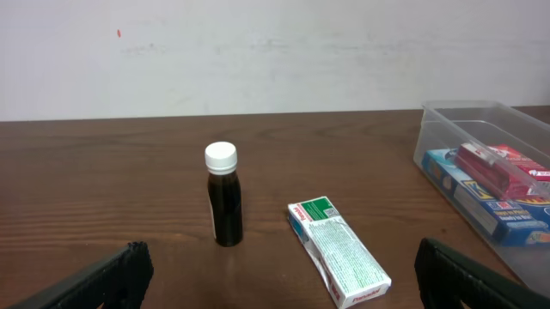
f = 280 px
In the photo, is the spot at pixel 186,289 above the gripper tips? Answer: No.
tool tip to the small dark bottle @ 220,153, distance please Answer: I'd put it at 17.4 centimetres.
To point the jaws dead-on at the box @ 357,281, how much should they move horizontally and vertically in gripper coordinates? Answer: You'd move 7.1 centimetres right and 13.3 centimetres down.
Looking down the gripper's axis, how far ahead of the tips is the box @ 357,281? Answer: About 9.7 centimetres.
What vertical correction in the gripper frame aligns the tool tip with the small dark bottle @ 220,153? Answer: Go 4.0 centimetres down.
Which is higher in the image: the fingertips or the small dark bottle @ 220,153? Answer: In the image, the small dark bottle @ 220,153 appears higher than the fingertips.
